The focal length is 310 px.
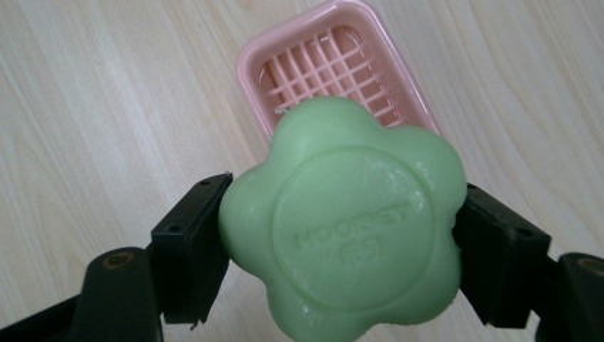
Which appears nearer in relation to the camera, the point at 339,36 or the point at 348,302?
the point at 348,302

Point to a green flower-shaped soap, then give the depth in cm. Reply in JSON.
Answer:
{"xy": [342, 217], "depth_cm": 6.9}

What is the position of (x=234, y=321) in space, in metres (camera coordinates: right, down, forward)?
(-0.042, 0.095, 0.194)

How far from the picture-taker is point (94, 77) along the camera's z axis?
197 millimetres

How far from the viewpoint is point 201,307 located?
73 mm

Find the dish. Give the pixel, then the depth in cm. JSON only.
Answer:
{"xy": [314, 60], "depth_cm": 18.2}

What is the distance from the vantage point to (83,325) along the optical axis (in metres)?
0.048

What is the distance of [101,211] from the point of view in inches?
7.66

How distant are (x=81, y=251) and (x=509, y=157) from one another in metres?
0.279

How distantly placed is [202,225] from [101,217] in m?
0.160

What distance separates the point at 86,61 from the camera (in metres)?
0.197

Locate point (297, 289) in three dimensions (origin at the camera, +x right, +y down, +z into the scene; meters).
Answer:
(-0.001, 0.027, 0.071)

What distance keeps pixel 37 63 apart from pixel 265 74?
15.0 cm

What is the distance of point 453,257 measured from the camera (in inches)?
3.08

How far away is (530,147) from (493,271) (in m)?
0.170

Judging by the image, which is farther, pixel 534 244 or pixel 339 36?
pixel 339 36

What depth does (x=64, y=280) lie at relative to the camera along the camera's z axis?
0.634 feet

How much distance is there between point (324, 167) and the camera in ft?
0.223
